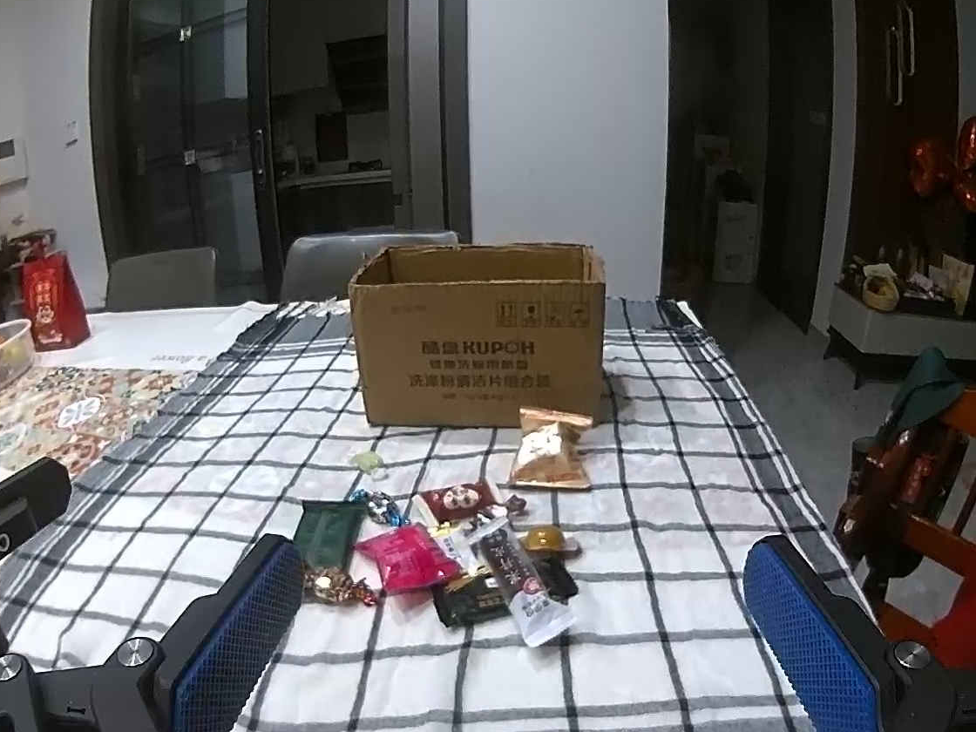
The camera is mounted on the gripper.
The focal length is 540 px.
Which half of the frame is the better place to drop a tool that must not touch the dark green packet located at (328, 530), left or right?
Right.

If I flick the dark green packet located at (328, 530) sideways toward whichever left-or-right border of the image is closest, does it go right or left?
Left.

